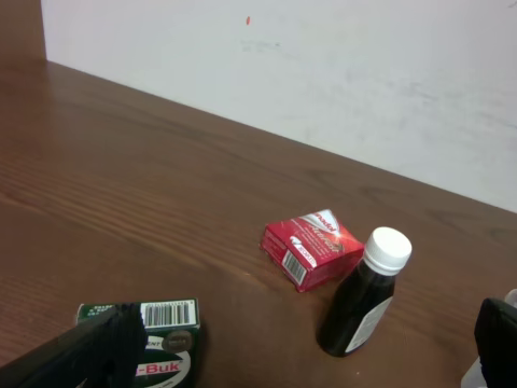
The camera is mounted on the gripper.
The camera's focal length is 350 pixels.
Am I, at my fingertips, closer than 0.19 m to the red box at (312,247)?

No.

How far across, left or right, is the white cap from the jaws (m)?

0.061 to the right

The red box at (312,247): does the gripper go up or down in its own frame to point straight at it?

down

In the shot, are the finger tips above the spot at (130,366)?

Yes.

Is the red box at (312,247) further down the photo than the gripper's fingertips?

No.

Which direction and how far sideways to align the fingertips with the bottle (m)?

0.045 to the right

